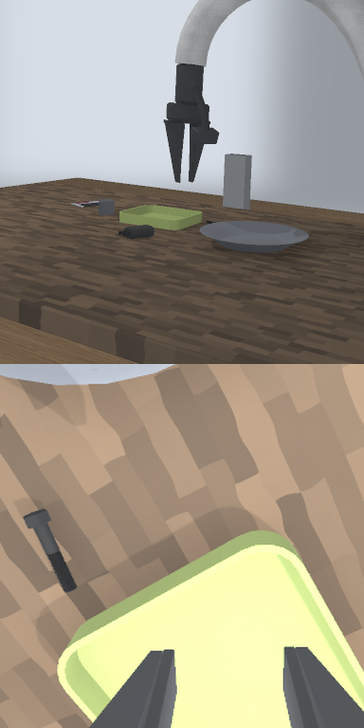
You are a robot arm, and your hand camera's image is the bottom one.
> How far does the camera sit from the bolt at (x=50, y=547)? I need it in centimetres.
18.0
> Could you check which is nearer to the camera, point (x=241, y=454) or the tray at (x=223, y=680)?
point (x=241, y=454)
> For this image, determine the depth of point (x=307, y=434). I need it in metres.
0.161
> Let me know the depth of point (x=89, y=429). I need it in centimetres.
16.9
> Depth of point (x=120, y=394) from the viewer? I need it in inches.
6.4
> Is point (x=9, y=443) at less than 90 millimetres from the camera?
No.
